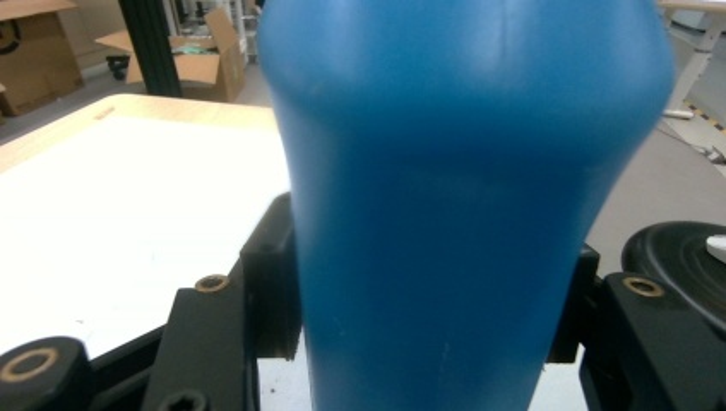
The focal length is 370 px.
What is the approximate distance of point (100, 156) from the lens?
1.228 ft

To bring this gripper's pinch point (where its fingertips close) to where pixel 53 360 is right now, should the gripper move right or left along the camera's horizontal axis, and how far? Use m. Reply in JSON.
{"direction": "left", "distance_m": 0.053}

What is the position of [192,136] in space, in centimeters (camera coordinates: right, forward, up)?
(-19.4, 42.0, 7.9)

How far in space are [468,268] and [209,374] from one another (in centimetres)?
3.8

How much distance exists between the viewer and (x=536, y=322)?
63mm

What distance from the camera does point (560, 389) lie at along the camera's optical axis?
0.198m

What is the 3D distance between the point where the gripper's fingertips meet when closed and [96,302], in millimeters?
217

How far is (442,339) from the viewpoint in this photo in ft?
0.198

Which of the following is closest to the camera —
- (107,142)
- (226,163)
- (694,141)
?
(226,163)

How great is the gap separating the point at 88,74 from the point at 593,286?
3221 mm

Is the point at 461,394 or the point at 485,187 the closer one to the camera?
the point at 485,187

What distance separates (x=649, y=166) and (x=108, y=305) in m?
2.206

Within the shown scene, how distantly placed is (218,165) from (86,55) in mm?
2883

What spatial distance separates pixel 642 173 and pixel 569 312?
2.079m

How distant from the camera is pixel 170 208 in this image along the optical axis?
1.019 ft

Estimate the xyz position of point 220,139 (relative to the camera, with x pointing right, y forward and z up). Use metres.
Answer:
(-0.161, 0.415, 0.074)

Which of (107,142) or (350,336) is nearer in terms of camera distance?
(350,336)

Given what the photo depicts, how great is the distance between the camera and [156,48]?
114.0 centimetres

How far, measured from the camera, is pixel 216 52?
206.1 centimetres

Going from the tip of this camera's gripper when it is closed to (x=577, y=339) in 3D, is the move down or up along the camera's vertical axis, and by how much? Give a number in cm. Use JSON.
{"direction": "down", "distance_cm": 2.1}

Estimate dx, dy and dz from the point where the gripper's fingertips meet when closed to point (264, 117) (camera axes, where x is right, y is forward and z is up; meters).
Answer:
(-0.138, 0.367, 0.122)

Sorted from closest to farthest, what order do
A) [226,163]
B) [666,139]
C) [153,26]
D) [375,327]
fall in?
[375,327] < [226,163] < [153,26] < [666,139]

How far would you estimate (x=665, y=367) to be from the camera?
51 millimetres

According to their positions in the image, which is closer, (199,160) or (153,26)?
(199,160)

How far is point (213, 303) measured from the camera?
6.5cm

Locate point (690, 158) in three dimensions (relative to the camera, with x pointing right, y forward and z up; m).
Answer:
(1.651, 1.860, 0.239)

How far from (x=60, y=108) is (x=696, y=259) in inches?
108.26
